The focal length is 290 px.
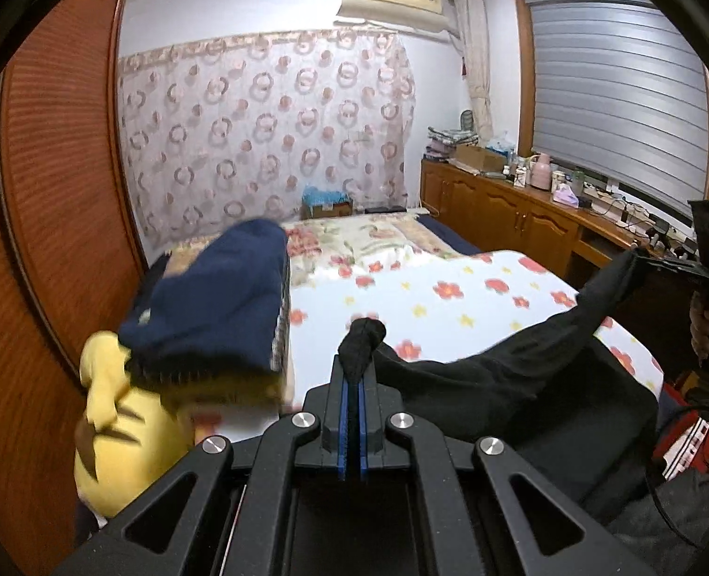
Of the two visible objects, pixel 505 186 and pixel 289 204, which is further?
pixel 289 204

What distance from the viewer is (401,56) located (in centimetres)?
160.3

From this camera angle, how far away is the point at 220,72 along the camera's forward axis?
4.304ft

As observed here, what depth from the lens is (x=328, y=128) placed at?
176.6 cm

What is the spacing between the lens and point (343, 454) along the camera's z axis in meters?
0.064

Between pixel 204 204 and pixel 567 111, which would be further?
pixel 204 204

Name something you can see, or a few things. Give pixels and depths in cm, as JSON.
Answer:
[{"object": "black garment", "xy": [492, 377], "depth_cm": 13.6}]

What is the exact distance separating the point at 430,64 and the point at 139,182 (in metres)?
2.282

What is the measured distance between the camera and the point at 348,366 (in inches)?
3.93

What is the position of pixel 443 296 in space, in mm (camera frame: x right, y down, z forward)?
(137, 13, 432)

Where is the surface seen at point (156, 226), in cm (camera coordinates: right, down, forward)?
(-138.9, -43.9, 166.1)

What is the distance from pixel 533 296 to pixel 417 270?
0.698 feet

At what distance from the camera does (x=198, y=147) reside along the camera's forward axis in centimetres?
152.3

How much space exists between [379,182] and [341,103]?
65.5 cm

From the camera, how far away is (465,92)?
1.823m

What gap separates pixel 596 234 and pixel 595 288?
4.457 feet

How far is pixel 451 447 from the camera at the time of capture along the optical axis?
2.59 inches

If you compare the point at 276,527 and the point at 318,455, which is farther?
the point at 318,455
